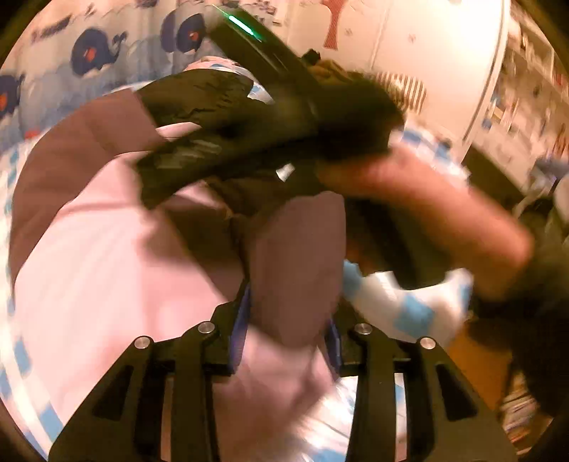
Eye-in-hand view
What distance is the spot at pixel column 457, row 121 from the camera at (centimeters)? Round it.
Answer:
The depth is 82 cm.
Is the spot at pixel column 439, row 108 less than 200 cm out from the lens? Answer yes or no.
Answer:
yes
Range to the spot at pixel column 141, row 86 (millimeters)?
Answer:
540 mm from the camera.
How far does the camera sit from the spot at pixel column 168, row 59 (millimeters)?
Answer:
Looks like 595 mm.
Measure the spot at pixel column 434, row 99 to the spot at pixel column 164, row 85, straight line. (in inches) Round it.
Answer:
Approximately 50 in.
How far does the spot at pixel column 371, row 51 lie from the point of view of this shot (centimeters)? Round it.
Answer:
90 cm, roughly.
